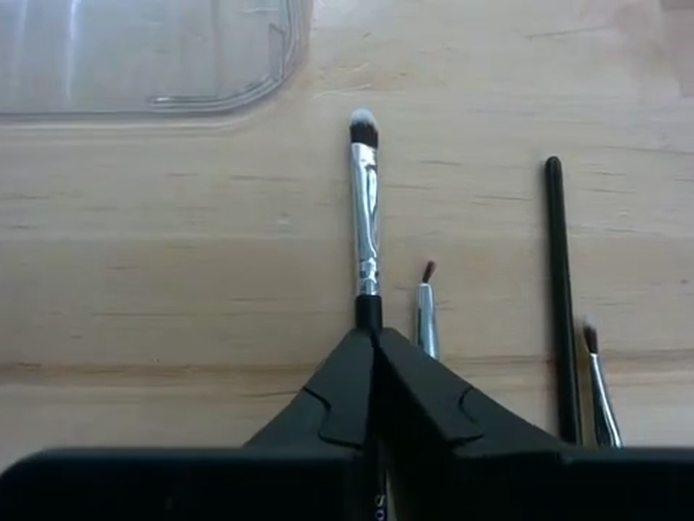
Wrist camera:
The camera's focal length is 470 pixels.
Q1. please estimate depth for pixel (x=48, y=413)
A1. 10.1 centimetres, roughly.

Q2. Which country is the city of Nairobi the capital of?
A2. Kenya

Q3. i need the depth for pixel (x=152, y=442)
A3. 10.2 centimetres from the camera.

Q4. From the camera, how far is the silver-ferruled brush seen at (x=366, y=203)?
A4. The camera is 11.9 centimetres from the silver-ferruled brush seen at (x=366, y=203).

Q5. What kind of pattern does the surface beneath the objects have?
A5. It has a light wood grain with thin, darker streaks running across it.

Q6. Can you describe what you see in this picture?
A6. I see several slim makeup-style brushes with dark handles or silver ferrules on a light wooden surface, with a clear plastic item at the top left and black gripper fingers at the bottom.

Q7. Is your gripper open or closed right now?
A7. My gripper's fingers look closed, with their tips together around a brush.

